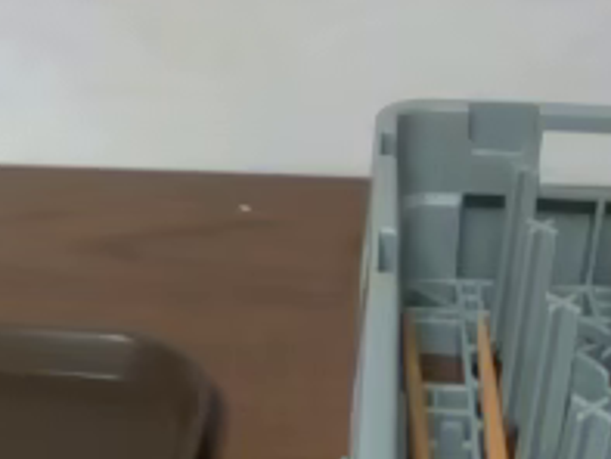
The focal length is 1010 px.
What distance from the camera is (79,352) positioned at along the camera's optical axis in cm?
42.7

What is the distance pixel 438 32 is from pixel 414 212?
0.504 ft

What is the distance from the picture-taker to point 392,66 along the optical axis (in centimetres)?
58.0

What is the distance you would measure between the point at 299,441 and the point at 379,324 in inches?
4.98

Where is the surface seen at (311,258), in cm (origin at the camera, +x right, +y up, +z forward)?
(0.3, -1.6, 52.8)

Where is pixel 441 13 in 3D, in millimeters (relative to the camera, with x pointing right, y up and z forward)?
(74, 117, 565)

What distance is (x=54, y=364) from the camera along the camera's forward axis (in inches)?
16.80

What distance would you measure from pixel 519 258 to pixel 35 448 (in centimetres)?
21.5

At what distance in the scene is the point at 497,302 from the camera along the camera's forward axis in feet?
1.423

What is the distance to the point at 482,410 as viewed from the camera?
0.376 metres

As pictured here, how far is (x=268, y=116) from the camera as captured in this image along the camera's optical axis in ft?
1.965

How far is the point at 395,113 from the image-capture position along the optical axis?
0.430 metres

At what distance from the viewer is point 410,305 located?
45.8 centimetres

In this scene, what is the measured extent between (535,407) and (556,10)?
305 millimetres

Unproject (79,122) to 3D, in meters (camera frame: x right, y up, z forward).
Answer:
(-0.136, 0.063, 0.608)

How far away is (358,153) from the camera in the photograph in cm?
60.5
